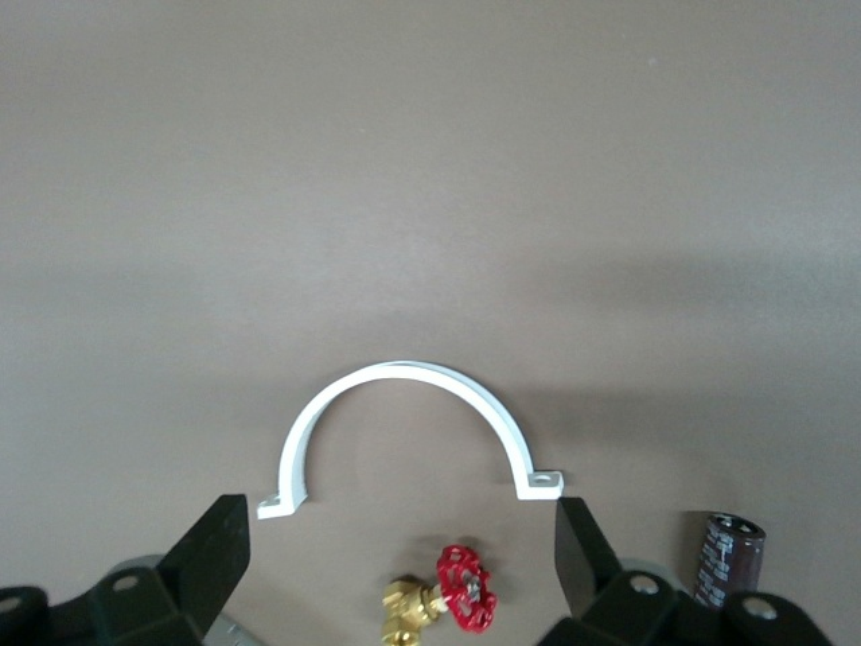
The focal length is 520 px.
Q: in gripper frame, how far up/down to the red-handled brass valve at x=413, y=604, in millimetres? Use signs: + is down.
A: +127
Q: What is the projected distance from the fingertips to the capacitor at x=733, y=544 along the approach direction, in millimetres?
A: 122
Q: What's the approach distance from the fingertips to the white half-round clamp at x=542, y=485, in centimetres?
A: 14.6
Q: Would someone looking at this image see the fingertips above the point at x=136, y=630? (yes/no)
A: Yes.
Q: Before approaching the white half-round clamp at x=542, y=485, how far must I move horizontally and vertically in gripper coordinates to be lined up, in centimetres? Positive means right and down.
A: [+7.5, +4.5]
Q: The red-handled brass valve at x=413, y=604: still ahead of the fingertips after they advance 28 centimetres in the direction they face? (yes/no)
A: No.
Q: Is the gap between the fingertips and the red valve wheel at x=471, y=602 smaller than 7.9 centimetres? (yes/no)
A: No.
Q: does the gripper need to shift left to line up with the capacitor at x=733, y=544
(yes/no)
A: No.
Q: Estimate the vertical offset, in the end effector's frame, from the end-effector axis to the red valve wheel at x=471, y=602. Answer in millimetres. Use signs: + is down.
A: +113
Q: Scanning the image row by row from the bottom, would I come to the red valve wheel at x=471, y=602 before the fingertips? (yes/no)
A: Yes.
